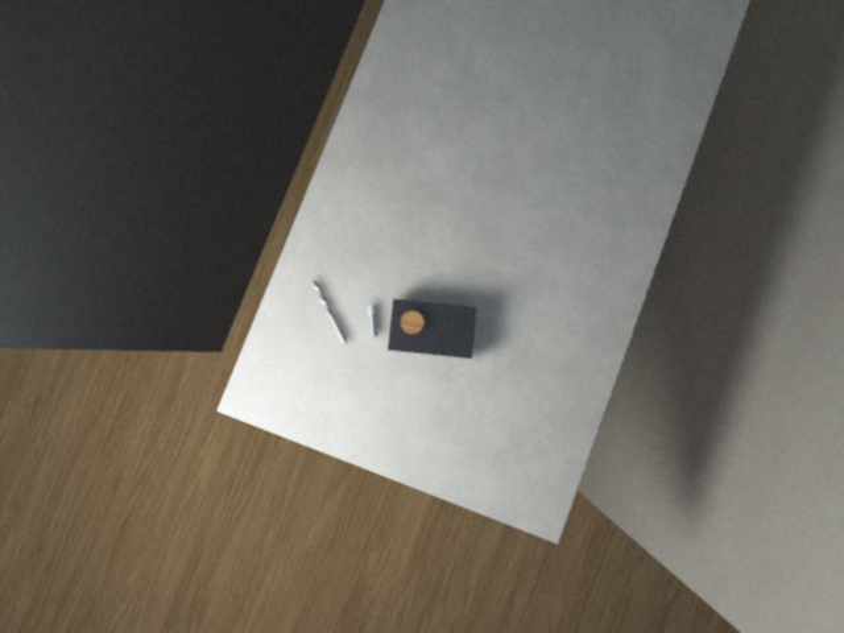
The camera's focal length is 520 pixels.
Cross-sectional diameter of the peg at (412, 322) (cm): 3.1
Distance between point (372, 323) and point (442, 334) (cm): 10.0
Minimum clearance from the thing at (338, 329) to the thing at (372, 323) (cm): 3.3
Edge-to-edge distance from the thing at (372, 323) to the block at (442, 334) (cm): 1.7
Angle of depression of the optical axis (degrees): 86
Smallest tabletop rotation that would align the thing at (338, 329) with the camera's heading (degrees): 26
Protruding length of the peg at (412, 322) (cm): 0.7
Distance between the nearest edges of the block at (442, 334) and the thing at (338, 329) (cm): 5.8
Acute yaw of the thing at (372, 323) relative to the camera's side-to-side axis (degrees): 85
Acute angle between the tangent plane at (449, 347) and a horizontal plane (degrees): 0
